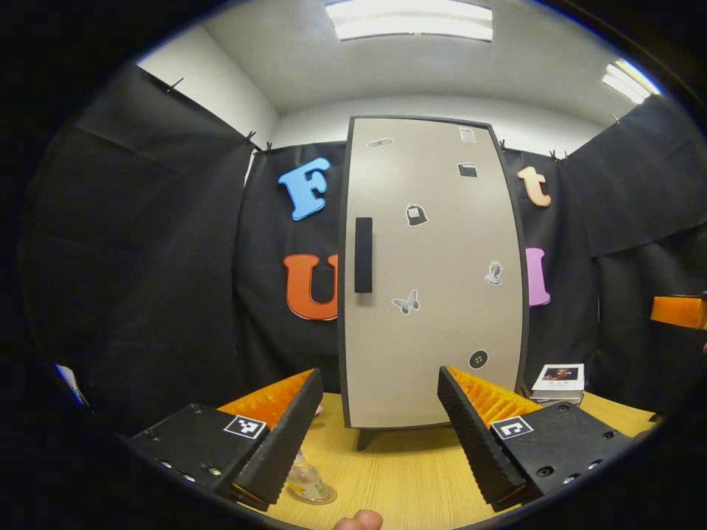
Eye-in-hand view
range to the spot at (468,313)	0.387 m
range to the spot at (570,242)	0.779 m
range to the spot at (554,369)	0.463 m
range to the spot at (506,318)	0.371 m
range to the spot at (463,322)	0.386 m
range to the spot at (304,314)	0.902 m
